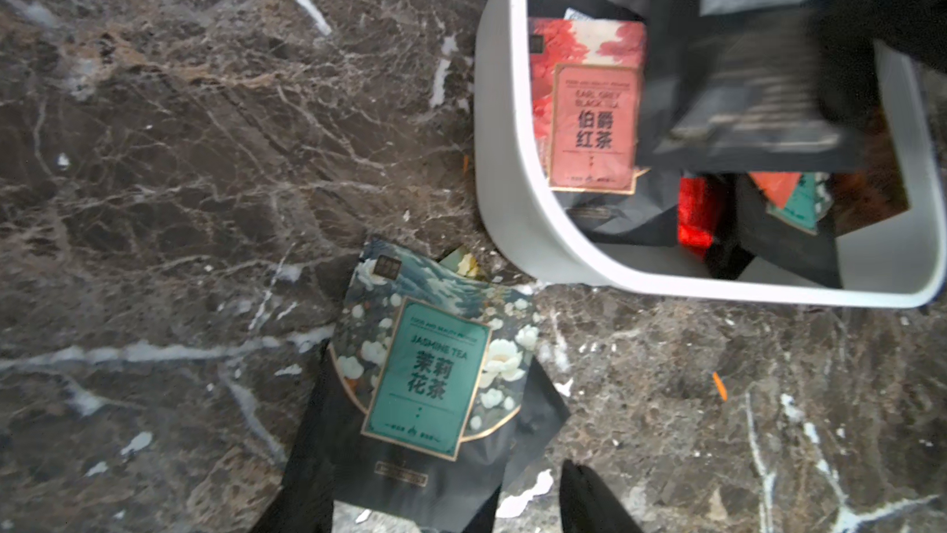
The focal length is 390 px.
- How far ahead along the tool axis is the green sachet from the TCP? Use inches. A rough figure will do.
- 2 in
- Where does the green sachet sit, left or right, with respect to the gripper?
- left
